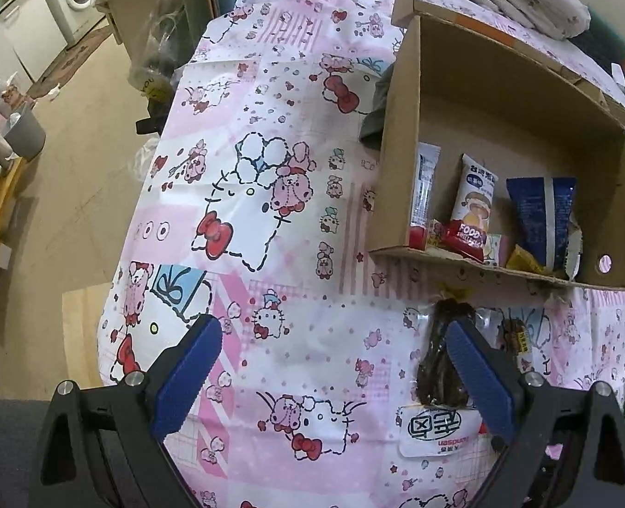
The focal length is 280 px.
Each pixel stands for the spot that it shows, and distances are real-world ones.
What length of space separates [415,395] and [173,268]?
22.4cm

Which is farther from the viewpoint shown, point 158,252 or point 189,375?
point 158,252

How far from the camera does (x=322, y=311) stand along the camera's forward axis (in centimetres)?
21.7

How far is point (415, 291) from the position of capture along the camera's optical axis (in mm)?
228

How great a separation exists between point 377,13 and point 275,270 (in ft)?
1.575

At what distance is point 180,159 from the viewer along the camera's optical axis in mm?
271

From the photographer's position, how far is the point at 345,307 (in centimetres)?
21.9

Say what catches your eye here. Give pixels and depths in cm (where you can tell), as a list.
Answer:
- dark dried-snack packet [442, 358]
- cardboard box [507, 81]: 17.9 cm
- grey bin [26, 132]
- pink cartoon-print sheet [285, 219]: 23.8 cm

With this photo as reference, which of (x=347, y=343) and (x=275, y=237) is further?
(x=275, y=237)

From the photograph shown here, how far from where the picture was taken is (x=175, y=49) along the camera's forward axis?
42.6cm

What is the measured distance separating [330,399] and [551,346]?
237mm

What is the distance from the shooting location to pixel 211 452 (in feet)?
0.564

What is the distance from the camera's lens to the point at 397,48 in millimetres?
342

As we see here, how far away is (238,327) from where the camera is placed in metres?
0.210

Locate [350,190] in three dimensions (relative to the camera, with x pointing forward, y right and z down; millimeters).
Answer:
(252, 34, -57)

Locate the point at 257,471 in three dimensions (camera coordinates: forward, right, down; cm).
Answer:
(16.9, -4.6, 16.8)

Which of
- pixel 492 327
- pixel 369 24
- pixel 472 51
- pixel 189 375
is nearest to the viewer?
pixel 189 375

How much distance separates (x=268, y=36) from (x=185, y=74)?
0.428 ft
